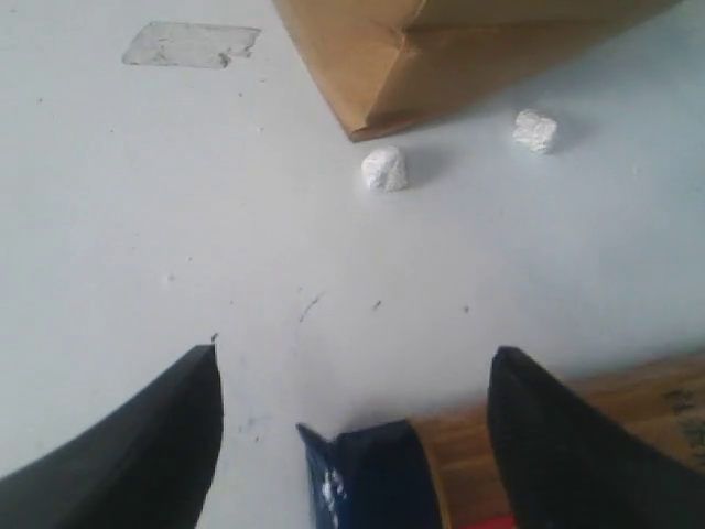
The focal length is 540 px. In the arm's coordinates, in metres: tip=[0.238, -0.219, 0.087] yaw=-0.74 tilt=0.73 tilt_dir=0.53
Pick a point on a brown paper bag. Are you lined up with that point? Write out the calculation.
Brown paper bag: at (392, 63)
Going straight down, the gripper lands at: (303, 400)
Error right in the image: about 0.017 m
Error up in the image: about 0.100 m
Image right, in the arm's axes = (cos(yaw), sin(yaw)) = (cos(-0.74), sin(-0.74)) = (0.738, -0.674)
Image up, in the arm's axes = (-sin(yaw), cos(yaw)) = (0.674, 0.738)
Move = error right * image right + error up * image up = 0.017 * (0.738, -0.674) + 0.100 * (0.674, 0.738) = (0.080, 0.062) m
Goal = tip + move = (0.238, -0.219) + (0.080, 0.062) = (0.318, -0.157) m
Distance to move = sqrt(0.080^2 + 0.062^2) = 0.101 m
Lined up (within 0.02 m)? 0.101 >= 0.02, so no
